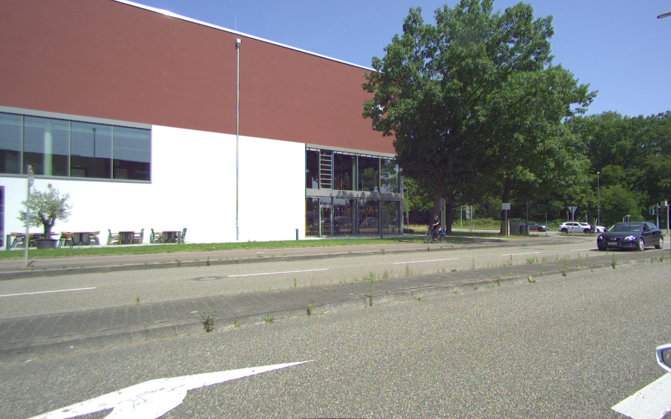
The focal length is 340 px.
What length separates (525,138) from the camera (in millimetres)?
26145

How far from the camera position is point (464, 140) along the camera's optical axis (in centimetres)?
2578

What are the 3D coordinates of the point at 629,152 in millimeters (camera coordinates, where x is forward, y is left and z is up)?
(75448, -63899, 12517)

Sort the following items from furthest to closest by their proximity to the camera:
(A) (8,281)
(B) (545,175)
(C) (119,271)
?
(B) (545,175) > (C) (119,271) > (A) (8,281)

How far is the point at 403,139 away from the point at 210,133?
43.3 ft

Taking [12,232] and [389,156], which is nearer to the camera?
[12,232]

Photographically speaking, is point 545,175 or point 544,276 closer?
point 544,276

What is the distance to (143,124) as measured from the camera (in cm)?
2143

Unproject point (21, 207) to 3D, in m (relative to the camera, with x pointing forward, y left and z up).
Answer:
(18.64, 17.13, 0.24)

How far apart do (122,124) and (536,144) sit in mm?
26133

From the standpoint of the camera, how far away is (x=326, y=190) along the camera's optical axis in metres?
28.0

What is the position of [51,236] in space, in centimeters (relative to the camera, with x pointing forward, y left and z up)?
(1917, 1597, -132)

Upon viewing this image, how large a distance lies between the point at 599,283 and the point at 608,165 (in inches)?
3307

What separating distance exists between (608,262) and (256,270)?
10072 millimetres

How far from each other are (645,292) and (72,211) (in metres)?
24.8

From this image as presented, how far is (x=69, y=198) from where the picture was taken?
19.6 m

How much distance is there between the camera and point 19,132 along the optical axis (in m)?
18.5

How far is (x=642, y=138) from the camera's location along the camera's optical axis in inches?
2902

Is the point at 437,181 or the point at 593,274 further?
the point at 437,181

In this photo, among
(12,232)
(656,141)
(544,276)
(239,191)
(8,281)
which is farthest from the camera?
(656,141)

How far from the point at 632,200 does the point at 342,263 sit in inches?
3060

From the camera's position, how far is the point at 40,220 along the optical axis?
1613cm

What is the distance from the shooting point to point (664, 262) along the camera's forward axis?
10586 millimetres
